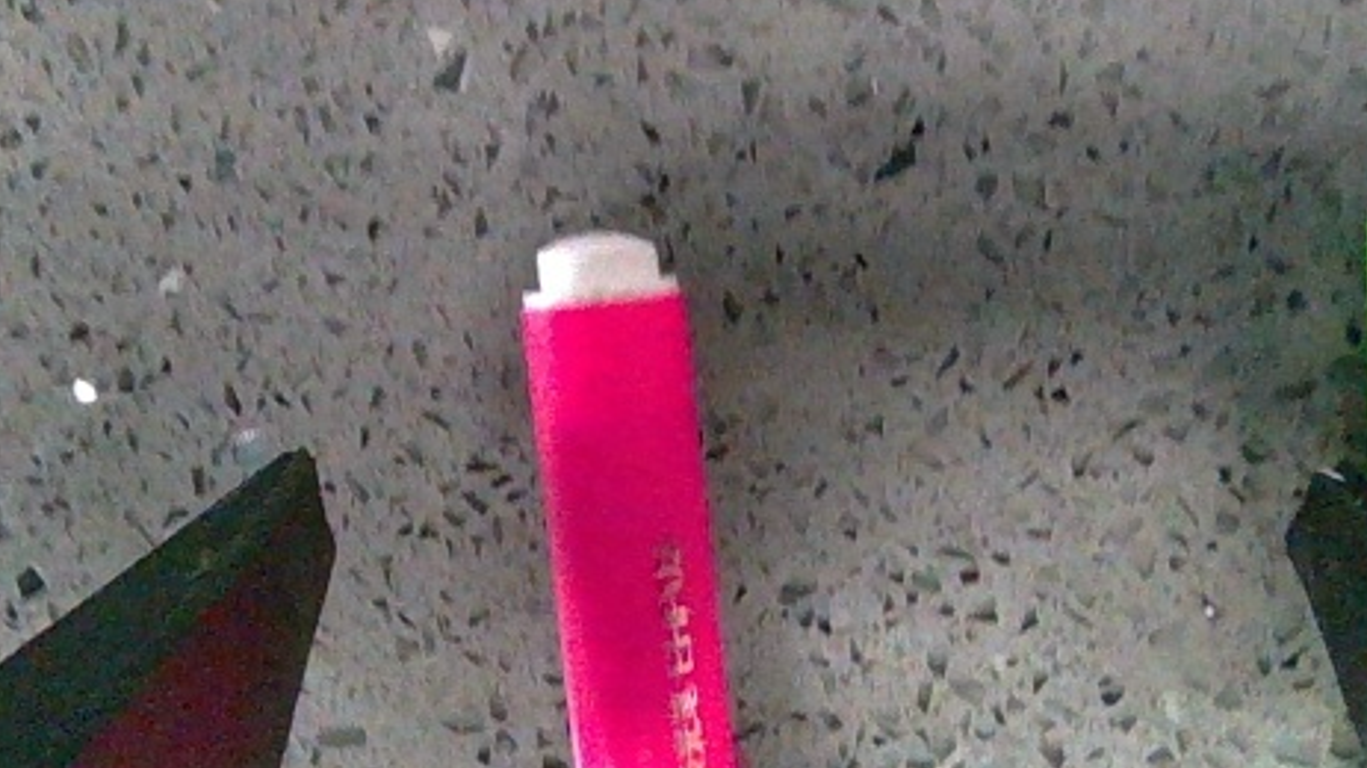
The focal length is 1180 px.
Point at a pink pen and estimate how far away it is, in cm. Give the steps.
Position in the image: (609, 332)
Opposite edges: (555, 591), (713, 573)
Size in the image = sqrt((713 - 555)**2 + (591 - 573)**2) = 159 px
Physical size ~ 1.5 cm
Depth = focal length * physical size / size in the image = 1180 * 1.5 / 159 = 11.1 cm
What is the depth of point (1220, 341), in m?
0.12
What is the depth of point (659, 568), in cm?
10.8
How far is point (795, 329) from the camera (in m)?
0.12
